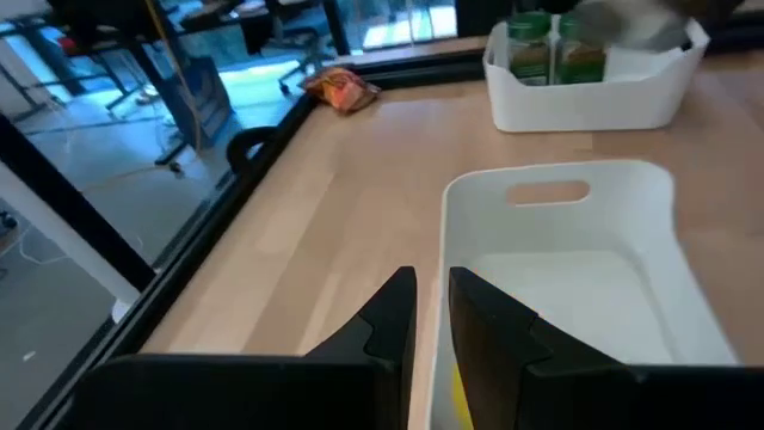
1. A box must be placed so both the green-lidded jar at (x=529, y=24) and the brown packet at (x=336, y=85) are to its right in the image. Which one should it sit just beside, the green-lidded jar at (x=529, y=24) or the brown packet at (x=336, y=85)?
The brown packet.
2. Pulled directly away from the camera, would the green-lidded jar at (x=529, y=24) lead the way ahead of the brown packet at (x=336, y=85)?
No.
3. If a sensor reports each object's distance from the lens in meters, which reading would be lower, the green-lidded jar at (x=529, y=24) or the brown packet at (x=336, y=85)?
The green-lidded jar.
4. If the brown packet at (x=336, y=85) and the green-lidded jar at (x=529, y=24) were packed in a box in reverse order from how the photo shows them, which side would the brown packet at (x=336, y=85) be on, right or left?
Right.
